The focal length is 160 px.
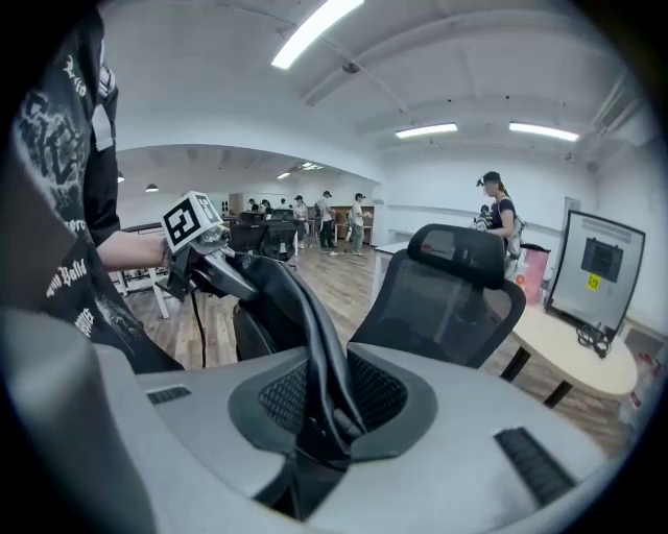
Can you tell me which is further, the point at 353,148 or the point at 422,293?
the point at 353,148

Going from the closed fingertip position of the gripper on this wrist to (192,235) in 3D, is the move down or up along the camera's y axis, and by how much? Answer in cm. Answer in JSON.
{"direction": "up", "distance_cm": 8.9}

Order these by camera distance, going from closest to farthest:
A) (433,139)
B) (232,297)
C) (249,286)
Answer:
1. (249,286)
2. (232,297)
3. (433,139)

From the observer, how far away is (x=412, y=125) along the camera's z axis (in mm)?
2702

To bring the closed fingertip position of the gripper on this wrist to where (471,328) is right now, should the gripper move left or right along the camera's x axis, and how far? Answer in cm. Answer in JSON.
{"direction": "right", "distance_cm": 41.9}

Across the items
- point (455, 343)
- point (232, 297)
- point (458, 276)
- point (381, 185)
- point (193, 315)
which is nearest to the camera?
point (455, 343)

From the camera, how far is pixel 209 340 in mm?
1101

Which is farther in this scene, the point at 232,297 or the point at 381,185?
the point at 381,185

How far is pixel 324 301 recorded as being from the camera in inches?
76.32

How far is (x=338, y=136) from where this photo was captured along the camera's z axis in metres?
3.18

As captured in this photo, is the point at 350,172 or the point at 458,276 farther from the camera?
the point at 350,172

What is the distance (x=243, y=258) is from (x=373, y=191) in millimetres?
5678

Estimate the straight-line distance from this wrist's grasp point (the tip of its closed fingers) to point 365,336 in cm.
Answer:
60.7

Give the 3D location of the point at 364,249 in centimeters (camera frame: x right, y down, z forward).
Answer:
(96.2, -37.6, 503.5)

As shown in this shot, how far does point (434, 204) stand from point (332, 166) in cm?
286.7

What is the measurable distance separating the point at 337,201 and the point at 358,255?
2.10 metres

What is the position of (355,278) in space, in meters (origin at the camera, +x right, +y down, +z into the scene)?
(0.354, 0.309, 2.717)

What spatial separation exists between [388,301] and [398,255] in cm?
21.5

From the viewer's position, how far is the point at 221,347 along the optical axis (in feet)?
3.48

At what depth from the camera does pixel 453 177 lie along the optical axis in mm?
3170

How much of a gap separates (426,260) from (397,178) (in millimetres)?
4723

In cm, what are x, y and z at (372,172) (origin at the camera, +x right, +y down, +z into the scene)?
(109.0, -262.2, 422.6)

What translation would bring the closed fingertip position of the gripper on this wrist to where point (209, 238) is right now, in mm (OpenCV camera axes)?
(-187, -89, 98)

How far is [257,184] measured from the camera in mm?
4393

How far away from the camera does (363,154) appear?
383.7 cm

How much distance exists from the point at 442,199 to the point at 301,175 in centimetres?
429.5

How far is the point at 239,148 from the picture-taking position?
211.8 centimetres
